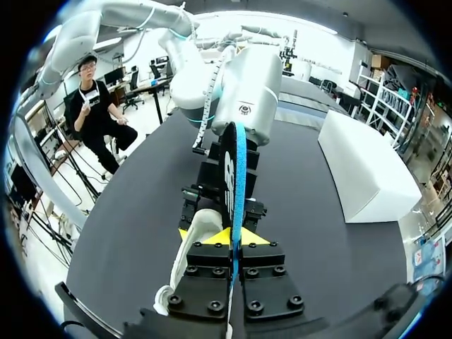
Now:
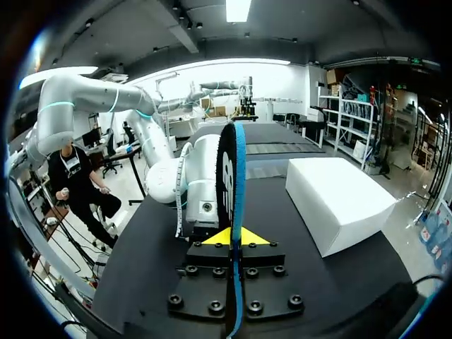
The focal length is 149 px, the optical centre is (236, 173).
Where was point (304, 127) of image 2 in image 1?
[338, 98]
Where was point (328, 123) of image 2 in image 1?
[363, 104]
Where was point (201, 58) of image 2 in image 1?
[242, 7]
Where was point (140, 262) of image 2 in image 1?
[142, 186]
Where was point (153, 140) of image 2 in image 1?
[186, 55]
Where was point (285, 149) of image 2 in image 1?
[320, 107]
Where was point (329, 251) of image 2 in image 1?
[356, 216]
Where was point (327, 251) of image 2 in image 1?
[353, 217]
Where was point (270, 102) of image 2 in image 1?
[309, 64]
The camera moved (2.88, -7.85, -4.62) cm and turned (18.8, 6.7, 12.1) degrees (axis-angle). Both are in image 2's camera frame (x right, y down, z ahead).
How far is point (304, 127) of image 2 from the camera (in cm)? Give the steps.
In image 1: (338, 98)
Lens distortion: too large to triangulate
Depth by eye ≈ 294.6 cm
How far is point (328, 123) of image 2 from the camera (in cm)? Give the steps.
In image 1: (363, 104)
Lens distortion: too large to triangulate
Depth by eye ≈ 343.1 cm
